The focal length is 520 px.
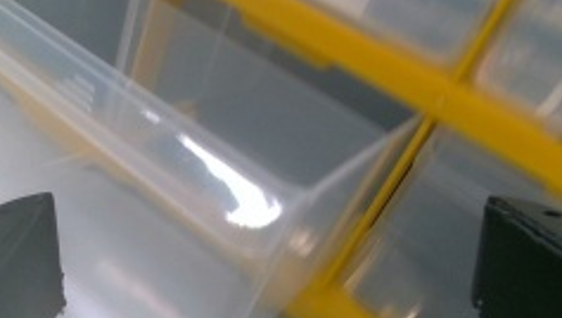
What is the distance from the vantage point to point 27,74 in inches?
4.98

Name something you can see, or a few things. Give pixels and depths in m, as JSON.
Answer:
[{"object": "drawer", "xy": [157, 176], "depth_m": 0.115}]

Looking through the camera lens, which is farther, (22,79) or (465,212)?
(465,212)

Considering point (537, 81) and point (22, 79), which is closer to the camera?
point (22, 79)

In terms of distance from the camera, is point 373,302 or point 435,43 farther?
point 373,302

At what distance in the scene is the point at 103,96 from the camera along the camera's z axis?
118 mm

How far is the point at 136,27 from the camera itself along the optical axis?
0.669ft

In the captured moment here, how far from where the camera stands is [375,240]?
0.200 meters

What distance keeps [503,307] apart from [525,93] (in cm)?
9.2

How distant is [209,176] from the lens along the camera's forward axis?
0.361ft

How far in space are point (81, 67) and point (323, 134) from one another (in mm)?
102

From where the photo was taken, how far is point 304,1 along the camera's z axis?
0.621 feet

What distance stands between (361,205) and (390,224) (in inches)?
0.67

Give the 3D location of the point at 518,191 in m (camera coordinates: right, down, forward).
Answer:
(0.073, 0.010, 0.168)

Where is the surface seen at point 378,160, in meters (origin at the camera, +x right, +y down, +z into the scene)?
(0.029, 0.001, 0.162)

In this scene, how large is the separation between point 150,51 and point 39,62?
0.294ft

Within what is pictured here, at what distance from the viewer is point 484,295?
3.93 inches

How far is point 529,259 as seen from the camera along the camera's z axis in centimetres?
8.9
